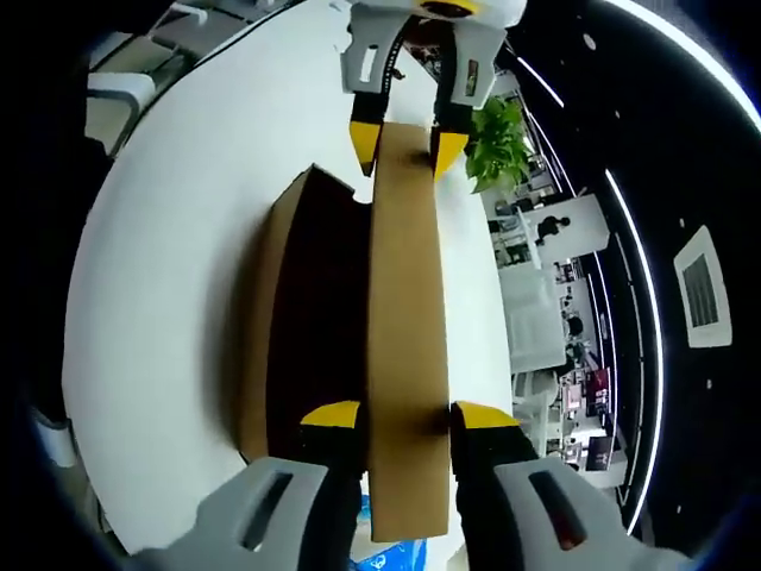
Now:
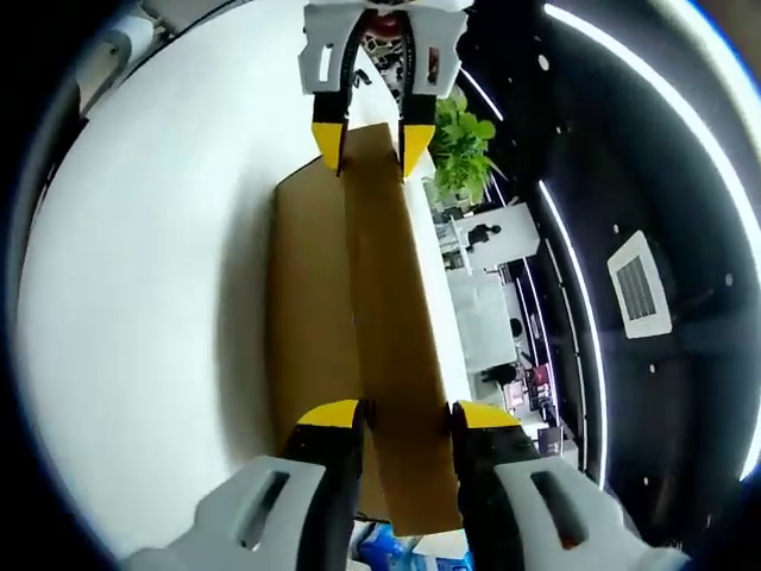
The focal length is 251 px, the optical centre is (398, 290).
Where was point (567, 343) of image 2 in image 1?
[632, 346]
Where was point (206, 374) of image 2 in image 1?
[193, 346]
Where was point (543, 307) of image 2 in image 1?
[612, 306]
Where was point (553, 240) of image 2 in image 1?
[622, 234]
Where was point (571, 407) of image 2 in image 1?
[629, 415]
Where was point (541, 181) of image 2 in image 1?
[608, 170]
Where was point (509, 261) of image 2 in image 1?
[580, 255]
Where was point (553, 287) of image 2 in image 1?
[622, 284]
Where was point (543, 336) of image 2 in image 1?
[611, 336]
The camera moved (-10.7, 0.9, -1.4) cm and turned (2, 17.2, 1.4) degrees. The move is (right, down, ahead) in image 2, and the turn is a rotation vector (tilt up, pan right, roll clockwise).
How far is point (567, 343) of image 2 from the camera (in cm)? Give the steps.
Same point in image 1: (632, 346)
Lens distortion: too large to triangulate
Estimated depth ≈ 400.1 cm
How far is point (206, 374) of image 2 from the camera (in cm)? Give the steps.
Same point in image 1: (193, 346)
Lens distortion: too large to triangulate
Estimated depth ≈ 11.7 cm
